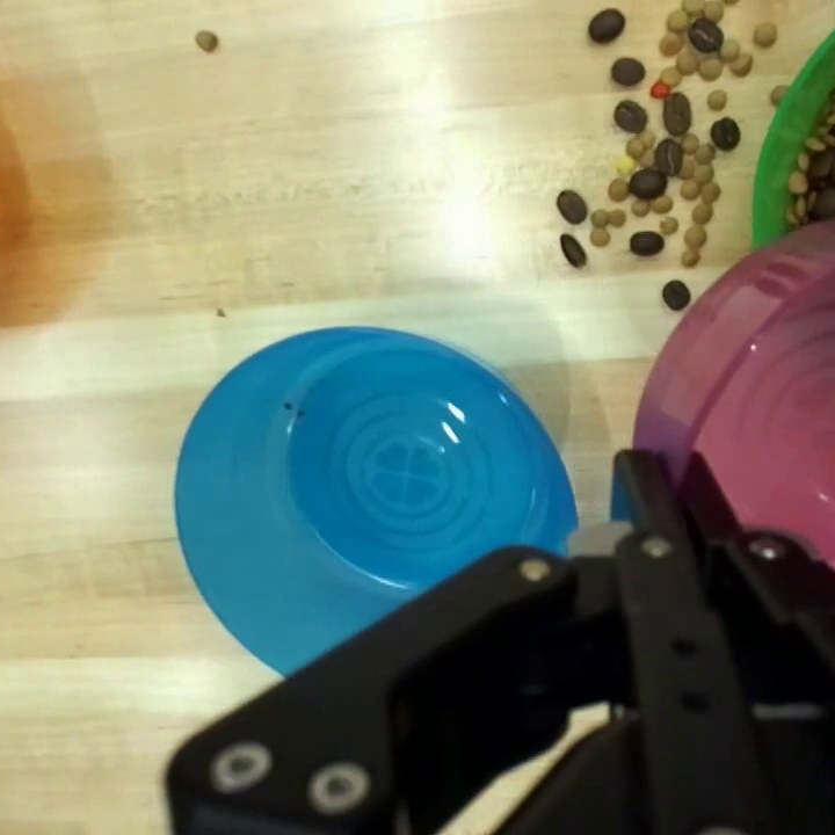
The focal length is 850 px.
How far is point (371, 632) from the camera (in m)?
0.105
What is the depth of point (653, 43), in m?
0.240
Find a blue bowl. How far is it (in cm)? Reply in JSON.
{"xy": [374, 467], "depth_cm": 28.8}
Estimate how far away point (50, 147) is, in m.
0.273
